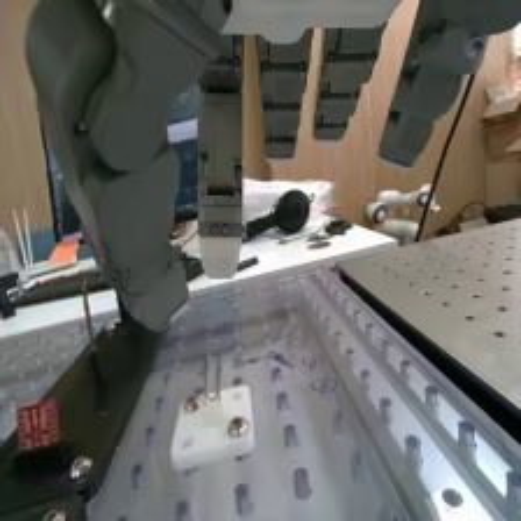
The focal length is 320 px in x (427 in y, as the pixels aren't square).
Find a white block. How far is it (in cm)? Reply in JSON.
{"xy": [201, 440], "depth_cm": 15.1}
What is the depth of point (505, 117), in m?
2.492
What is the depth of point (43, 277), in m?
1.153
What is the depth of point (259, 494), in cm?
12.9
